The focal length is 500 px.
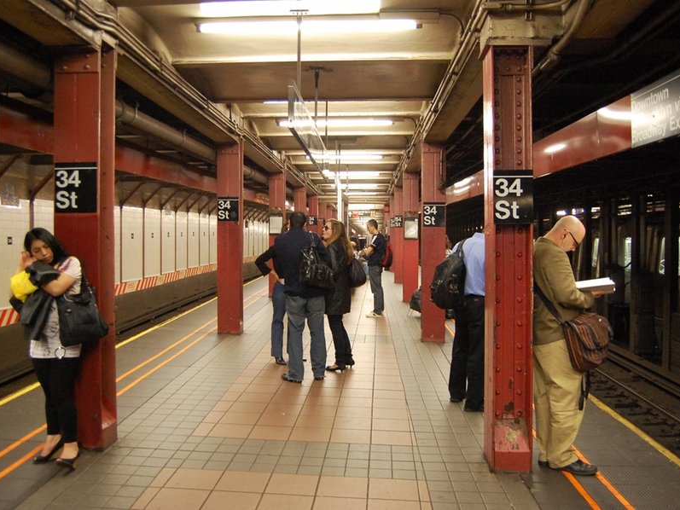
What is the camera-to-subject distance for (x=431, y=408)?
492 centimetres

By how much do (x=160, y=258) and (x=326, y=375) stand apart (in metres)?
7.48

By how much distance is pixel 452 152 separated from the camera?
11135 millimetres

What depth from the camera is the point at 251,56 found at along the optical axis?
6.16 m

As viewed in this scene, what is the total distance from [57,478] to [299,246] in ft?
10.0

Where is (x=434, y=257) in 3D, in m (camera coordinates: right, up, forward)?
(1.59, -0.05, 8.42)

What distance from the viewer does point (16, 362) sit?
662 centimetres

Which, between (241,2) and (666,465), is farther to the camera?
(241,2)

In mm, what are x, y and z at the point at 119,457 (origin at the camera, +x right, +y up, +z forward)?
(-1654, -1522, 3774)

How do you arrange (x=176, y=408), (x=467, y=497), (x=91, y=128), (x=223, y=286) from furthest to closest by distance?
(x=223, y=286), (x=176, y=408), (x=91, y=128), (x=467, y=497)

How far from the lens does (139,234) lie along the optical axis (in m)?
10.9

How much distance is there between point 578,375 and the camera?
3.54m

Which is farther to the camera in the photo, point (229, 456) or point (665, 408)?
point (665, 408)

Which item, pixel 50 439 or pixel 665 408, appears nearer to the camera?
pixel 50 439

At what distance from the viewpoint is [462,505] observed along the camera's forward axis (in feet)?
10.3

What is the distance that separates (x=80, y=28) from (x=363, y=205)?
28829 mm

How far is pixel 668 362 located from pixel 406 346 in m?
3.37

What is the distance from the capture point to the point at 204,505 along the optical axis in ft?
10.2

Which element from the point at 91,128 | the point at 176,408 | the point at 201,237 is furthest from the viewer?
the point at 201,237

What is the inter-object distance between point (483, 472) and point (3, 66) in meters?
4.70

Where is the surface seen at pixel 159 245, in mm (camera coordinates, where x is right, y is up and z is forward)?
(-4326, 236, 12074)

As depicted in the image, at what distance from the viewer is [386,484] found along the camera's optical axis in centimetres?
338

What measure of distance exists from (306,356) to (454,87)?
3.99 m
